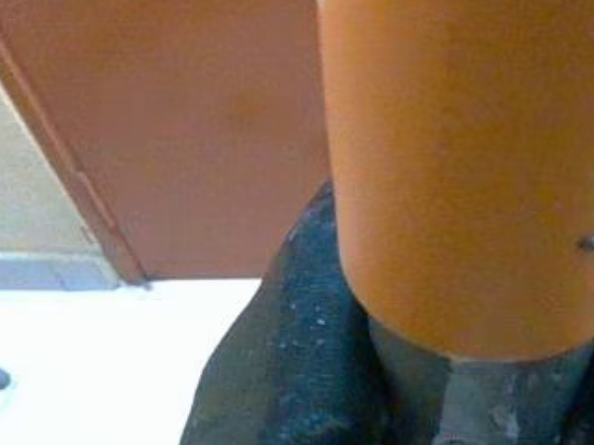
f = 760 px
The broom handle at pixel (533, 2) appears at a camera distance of 4.5 centimetres.
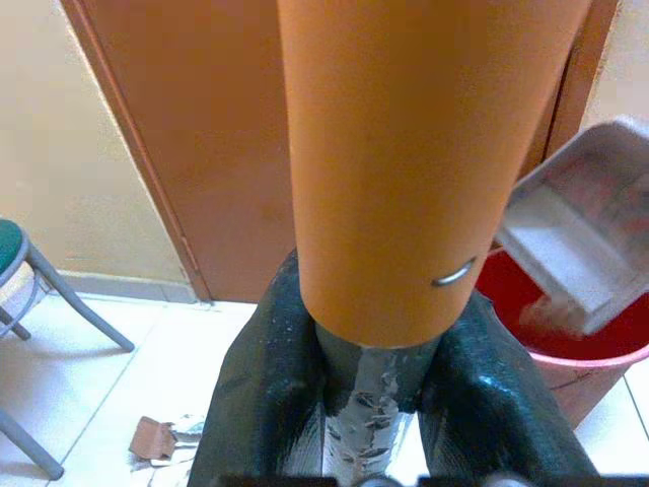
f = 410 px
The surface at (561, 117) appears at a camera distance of 65.0 centimetres.
